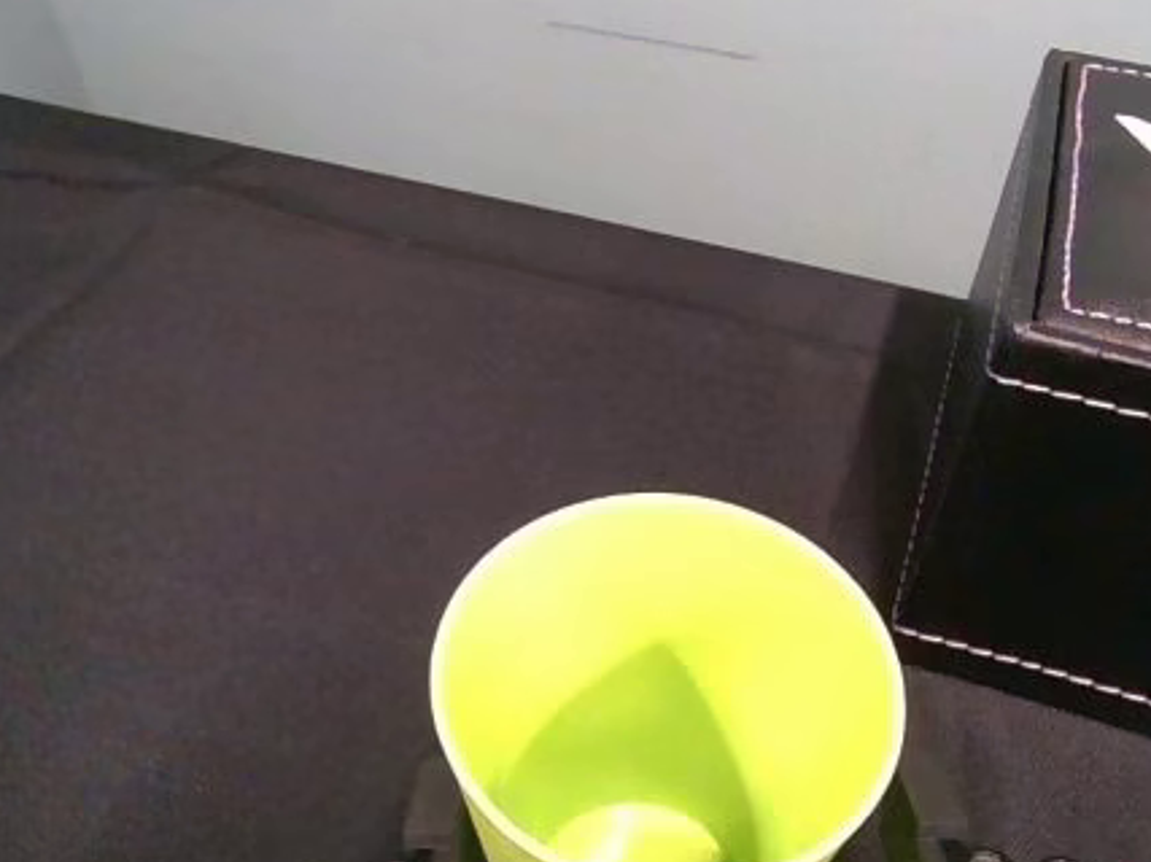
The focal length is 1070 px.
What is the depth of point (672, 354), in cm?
32.2
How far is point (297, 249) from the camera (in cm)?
35.3
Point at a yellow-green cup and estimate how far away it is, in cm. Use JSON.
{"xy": [669, 699], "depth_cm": 18.9}
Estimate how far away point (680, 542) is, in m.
0.168
